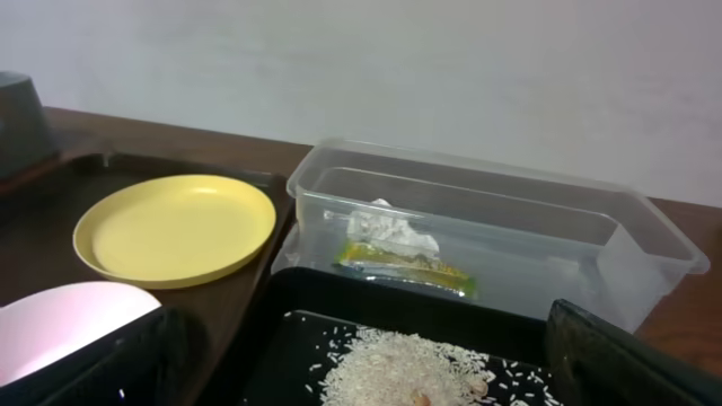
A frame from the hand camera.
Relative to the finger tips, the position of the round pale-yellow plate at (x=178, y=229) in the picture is higher.
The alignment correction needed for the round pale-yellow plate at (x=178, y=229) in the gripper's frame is 18.9cm left and 11.4cm down.
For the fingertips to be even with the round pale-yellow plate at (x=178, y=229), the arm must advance 26.1cm.
